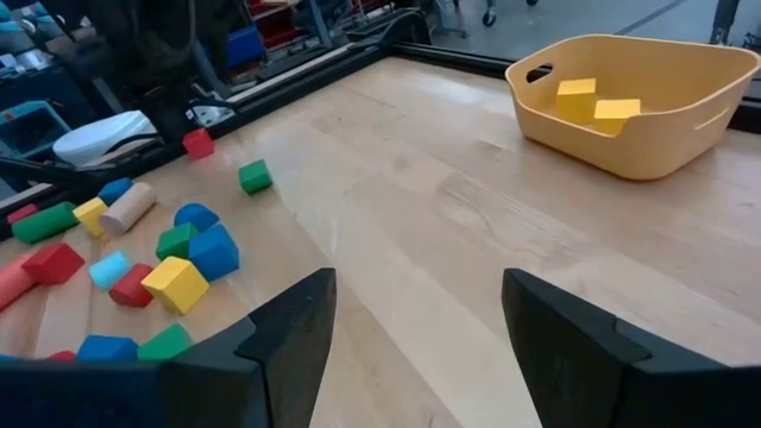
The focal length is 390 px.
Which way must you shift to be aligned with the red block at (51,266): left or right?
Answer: Left
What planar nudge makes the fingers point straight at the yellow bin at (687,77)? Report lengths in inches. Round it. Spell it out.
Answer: Nine inches to the right, two inches up
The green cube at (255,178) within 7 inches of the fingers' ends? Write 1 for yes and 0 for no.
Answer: 0
